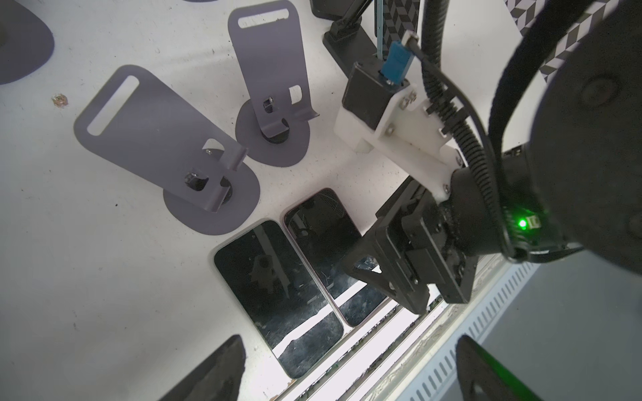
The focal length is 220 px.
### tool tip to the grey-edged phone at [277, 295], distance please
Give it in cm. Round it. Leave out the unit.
16

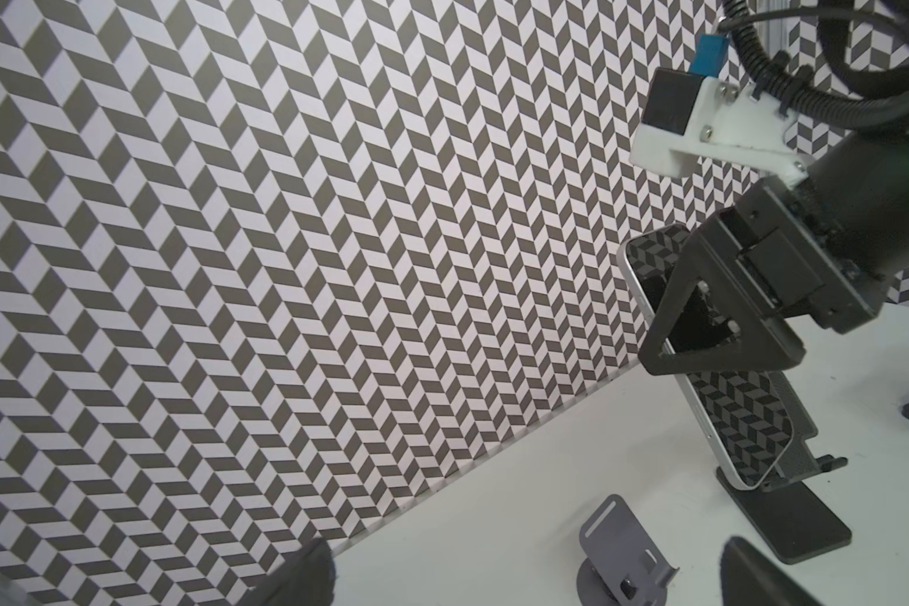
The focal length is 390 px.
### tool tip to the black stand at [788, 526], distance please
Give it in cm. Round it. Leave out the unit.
40

